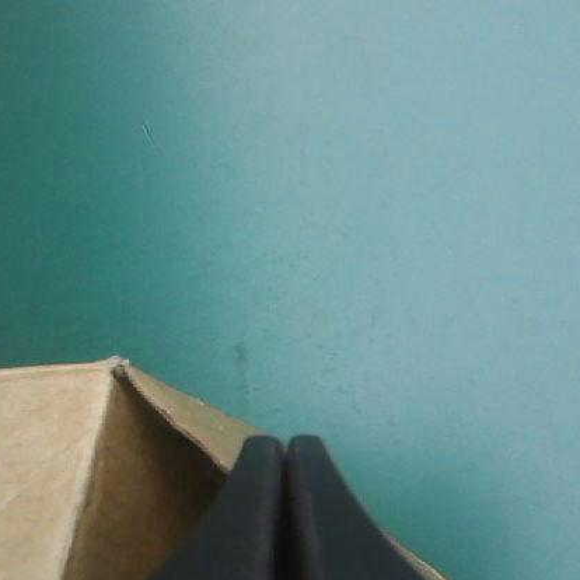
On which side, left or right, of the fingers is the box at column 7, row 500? Hmm, left.
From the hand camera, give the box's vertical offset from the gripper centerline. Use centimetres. Go 1.6 cm down.
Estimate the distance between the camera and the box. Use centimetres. I'd say 14.4 cm.
